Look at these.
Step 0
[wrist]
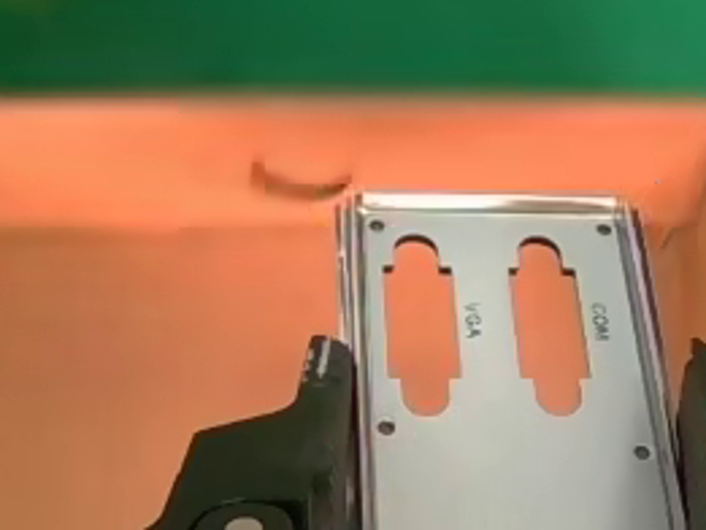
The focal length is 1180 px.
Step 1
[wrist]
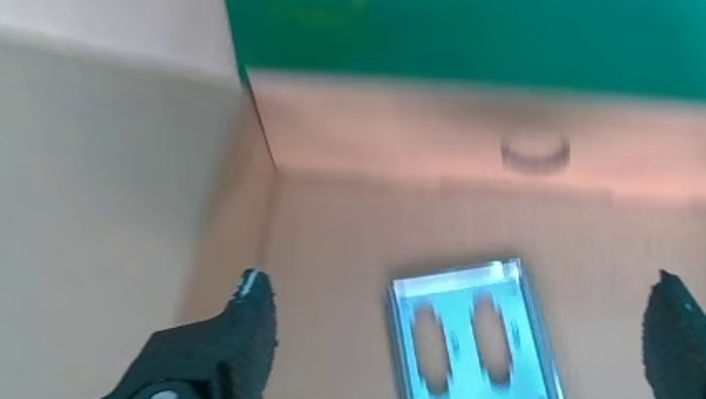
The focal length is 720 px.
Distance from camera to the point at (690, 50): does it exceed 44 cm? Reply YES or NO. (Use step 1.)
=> NO
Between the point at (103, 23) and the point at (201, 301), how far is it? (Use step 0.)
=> Around 7.9 cm, point to point.
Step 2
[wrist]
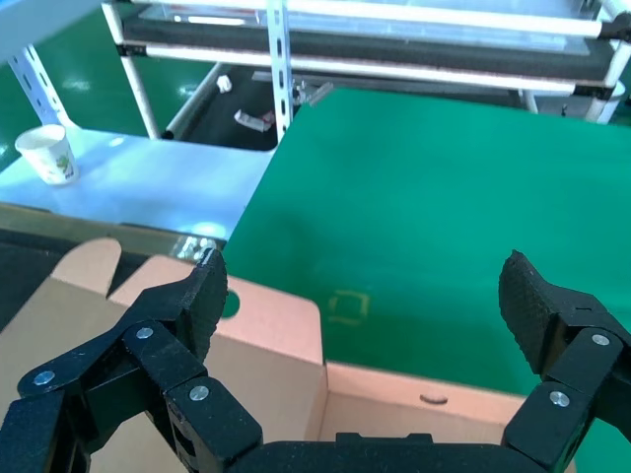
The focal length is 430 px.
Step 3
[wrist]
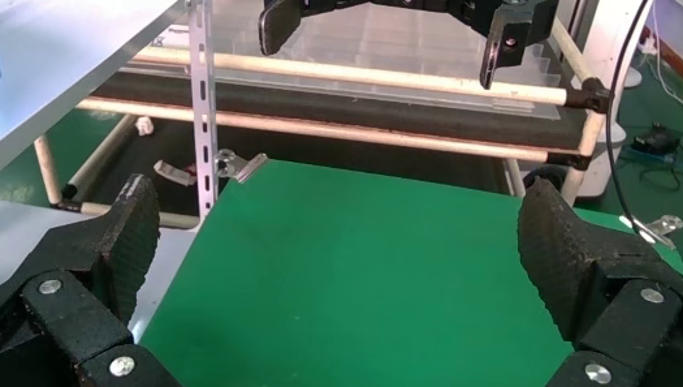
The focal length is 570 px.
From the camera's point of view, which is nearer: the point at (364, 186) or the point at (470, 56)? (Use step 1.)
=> I'd say the point at (364, 186).
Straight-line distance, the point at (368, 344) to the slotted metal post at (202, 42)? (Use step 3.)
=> I get 37.8 cm.
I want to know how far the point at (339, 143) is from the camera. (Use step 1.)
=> Depth: 21.0 cm.
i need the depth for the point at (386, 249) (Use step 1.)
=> It's 21.2 cm away.
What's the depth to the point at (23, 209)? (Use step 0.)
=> Looks like 23.6 cm.
